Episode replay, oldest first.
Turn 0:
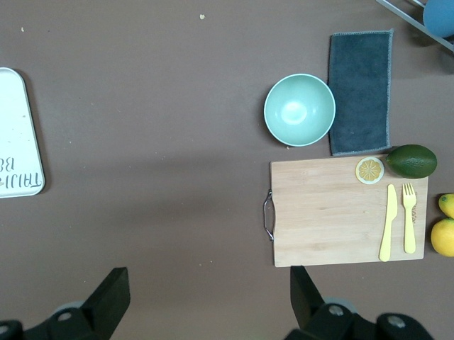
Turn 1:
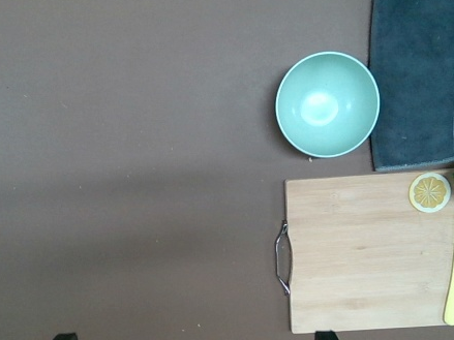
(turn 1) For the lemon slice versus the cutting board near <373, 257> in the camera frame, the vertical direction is up.
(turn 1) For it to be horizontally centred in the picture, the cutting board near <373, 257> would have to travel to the left.
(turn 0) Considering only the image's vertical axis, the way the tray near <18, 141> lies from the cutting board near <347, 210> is up.
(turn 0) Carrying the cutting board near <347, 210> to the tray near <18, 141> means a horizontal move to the left in the frame.
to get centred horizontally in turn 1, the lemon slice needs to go left.
